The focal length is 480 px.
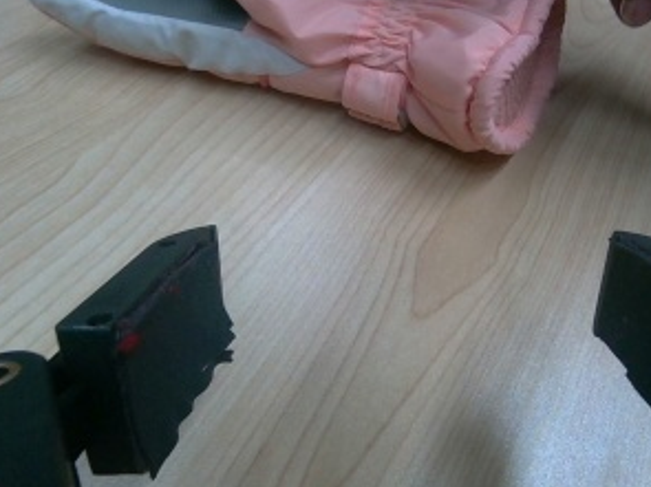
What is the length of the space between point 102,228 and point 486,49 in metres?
0.134

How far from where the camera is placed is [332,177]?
0.170 metres

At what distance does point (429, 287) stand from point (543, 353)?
3.7cm

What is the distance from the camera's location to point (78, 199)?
164mm

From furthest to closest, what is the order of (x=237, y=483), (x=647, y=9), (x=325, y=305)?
(x=647, y=9), (x=325, y=305), (x=237, y=483)

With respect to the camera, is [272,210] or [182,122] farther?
[182,122]

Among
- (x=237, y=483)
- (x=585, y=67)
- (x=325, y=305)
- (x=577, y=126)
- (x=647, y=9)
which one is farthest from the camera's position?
(x=585, y=67)

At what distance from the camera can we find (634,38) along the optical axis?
0.743 ft

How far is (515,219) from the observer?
0.515 ft

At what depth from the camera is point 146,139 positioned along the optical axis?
182 millimetres

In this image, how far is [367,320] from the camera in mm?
135

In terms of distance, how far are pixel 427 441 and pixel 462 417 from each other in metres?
0.011

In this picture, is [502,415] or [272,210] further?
[272,210]

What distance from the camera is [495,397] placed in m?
0.121

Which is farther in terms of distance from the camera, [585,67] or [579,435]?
[585,67]

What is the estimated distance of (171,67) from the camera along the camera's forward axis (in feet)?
0.692

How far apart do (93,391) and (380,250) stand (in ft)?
0.325

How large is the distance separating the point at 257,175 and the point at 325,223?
33 millimetres

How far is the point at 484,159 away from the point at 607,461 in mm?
107

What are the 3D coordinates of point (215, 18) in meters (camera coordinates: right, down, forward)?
(-0.042, -0.086, 0.186)

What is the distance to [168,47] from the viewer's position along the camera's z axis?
19.4 centimetres

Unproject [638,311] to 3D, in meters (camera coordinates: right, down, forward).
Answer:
(0.057, 0.012, 0.082)

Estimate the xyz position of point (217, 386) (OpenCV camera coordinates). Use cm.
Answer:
(-2.7, 3.6, 12.5)
